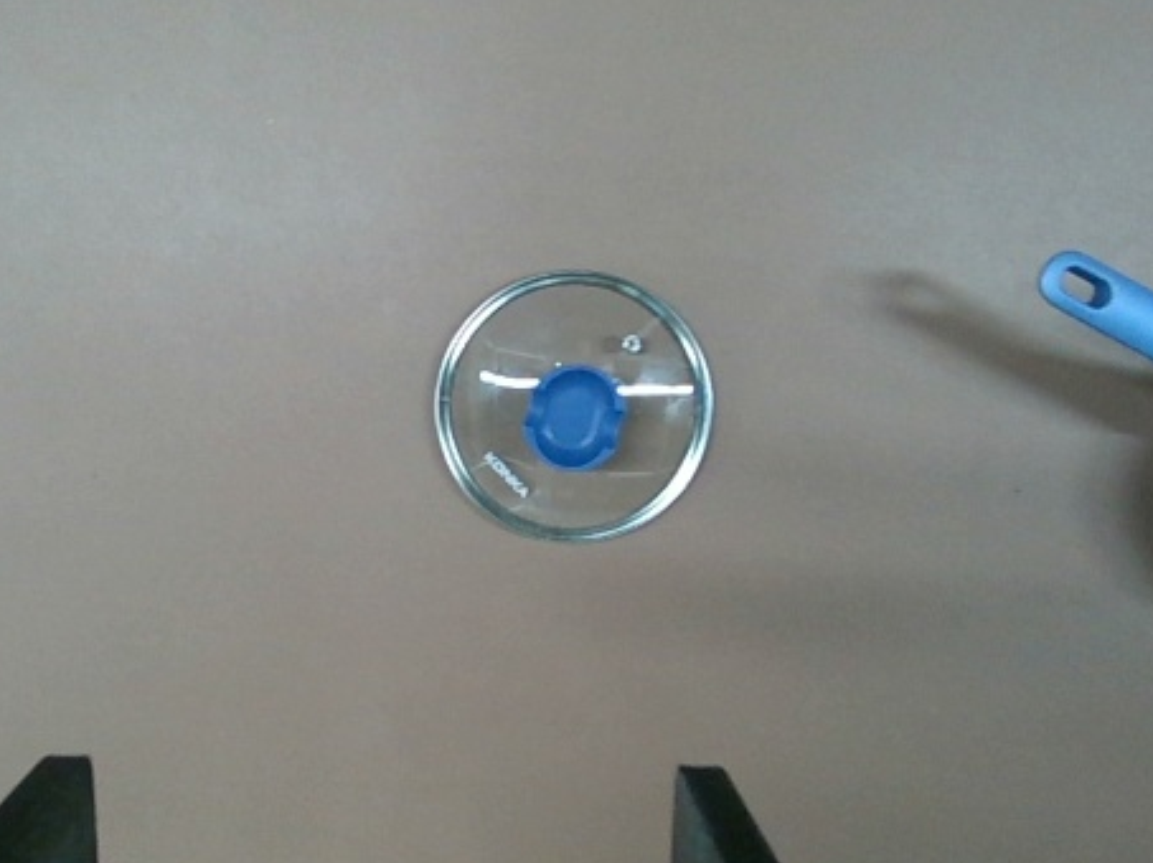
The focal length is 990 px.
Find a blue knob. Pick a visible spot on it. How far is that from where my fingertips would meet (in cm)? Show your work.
Where the fingertips would meet: at (385, 821), depth ≈ 16.4 cm
Blue knob: at (577, 407), depth ≈ 57.1 cm
Ahead = object depth - fingertip depth = 57.1 - 16.4 = 40.7 cm
Right of the fingertips ≈ 8.6 cm
Down from the fingertips ≈ -8.7 cm
Total distance = √(ahead² + right² + down²) = √(40.7² + 8.6² + (-8.7)²) = 42.5 cm
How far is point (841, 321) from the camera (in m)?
0.610
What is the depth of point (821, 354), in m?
0.613
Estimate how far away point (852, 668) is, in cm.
64.0
